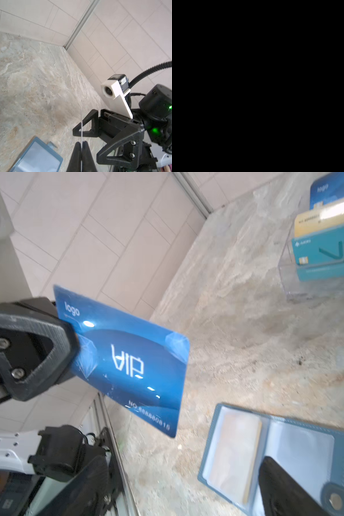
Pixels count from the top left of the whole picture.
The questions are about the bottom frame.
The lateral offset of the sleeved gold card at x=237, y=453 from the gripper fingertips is 7.3cm right.
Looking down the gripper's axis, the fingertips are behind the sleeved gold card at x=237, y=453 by 9.8cm.
